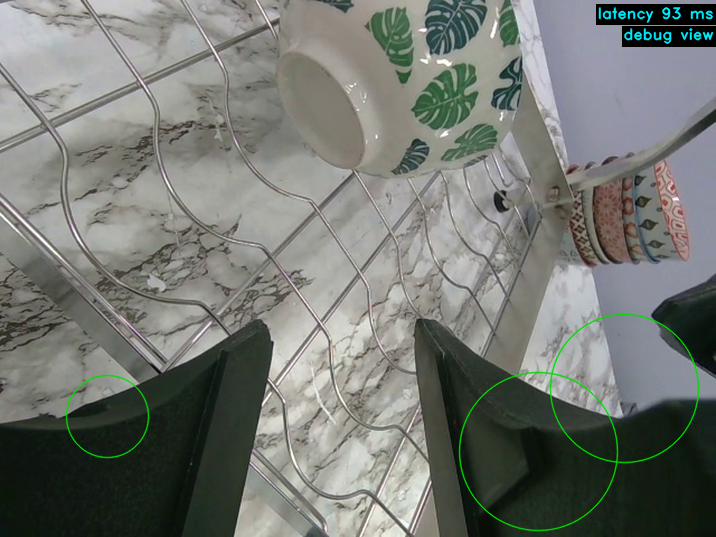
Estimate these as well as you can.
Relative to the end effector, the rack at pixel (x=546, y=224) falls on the right.
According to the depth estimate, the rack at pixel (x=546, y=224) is 16.0 inches from the camera.
